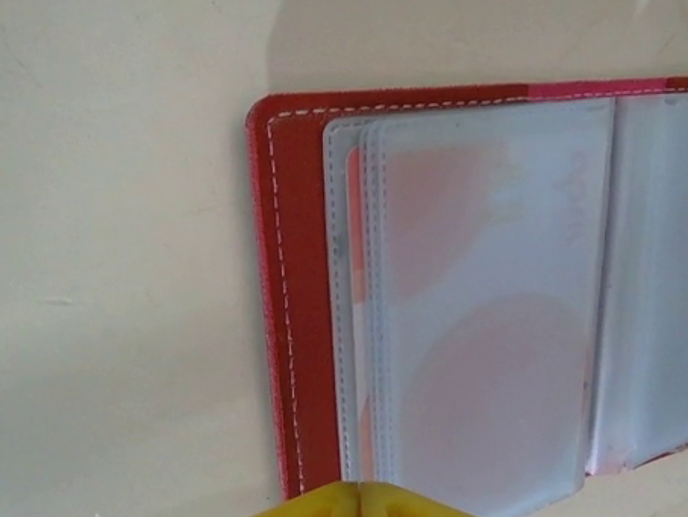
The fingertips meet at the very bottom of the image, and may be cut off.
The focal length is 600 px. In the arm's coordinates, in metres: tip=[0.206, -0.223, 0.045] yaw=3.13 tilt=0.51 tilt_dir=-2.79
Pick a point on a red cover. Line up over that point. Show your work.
Red cover: at (285, 123)
Spot straight below the gripper: (301, 445)
Offset right in the image ~ -0.001 m
Offset up in the image ~ 0.059 m
Image right, in the arm's axes = (cos(yaw), sin(yaw)) = (cos(3.13), sin(3.13)) = (-1.000, 0.012)
Image up, in the arm's axes = (-sin(yaw), cos(yaw)) = (-0.012, -1.000)
Move = offset right * image right + offset up * image up = -0.001 * (-1.000, 0.012) + 0.059 * (-0.012, -1.000) = (0.000, -0.059) m
New position = tip + move = (0.206, -0.223) + (0.000, -0.059) = (0.206, -0.282) m
Length of the move = sqrt(0.000**2 + (-0.059)**2) = 0.059 m
Lined up to begin with (within 0.02 m)? 0.059 >= 0.02, so no
